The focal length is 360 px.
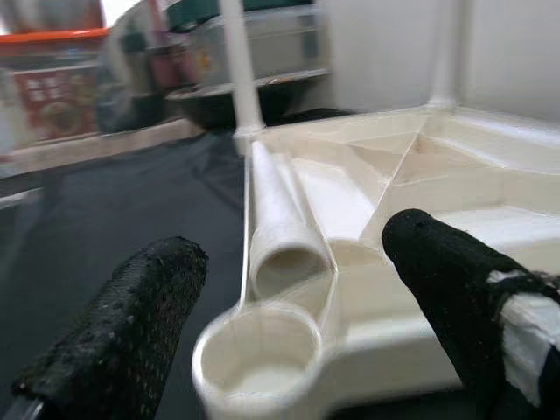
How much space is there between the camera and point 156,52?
1046 mm

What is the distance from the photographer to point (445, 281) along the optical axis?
0.07 metres

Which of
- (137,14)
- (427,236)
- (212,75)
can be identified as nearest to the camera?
(427,236)

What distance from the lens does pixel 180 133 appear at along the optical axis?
1.06m

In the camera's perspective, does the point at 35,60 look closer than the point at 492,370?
No

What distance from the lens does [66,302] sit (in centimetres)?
25.1

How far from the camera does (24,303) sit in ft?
0.84

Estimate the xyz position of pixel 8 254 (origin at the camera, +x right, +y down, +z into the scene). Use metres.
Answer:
(-0.264, 0.041, 0.335)

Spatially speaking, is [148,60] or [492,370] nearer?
[492,370]

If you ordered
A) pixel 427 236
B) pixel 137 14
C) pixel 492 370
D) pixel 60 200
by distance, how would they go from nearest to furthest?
pixel 492 370, pixel 427 236, pixel 60 200, pixel 137 14

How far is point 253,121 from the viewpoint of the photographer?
0.53 meters

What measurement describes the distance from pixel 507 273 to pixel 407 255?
0.03m

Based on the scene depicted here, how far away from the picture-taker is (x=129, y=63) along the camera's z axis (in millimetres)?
992

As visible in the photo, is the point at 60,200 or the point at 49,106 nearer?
the point at 60,200

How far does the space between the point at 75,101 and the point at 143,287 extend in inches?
42.45

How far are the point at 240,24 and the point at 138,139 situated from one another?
64.6cm

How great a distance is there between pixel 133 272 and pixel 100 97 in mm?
1067

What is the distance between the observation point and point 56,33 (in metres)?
0.91

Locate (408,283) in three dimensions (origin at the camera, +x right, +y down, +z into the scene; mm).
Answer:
(33, 19, 94)

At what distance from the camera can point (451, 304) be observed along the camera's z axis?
2.89 inches

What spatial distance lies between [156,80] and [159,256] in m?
1.11

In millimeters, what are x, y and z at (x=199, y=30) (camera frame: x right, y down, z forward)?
(-198, -415, 809)

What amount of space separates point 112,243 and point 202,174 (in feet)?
0.62
